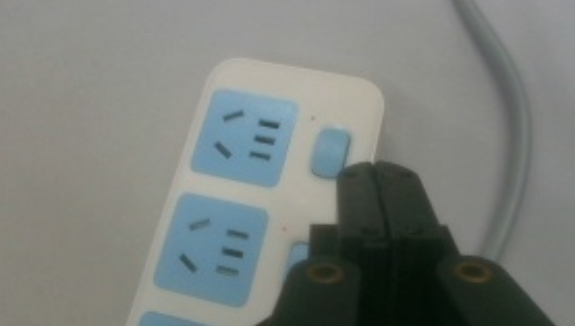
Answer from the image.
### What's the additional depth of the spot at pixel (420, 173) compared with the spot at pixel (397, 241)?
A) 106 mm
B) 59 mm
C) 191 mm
A)

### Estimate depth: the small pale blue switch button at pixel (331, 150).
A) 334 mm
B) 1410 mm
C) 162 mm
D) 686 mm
C)

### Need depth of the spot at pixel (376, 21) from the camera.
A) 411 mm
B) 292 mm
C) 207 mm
C)

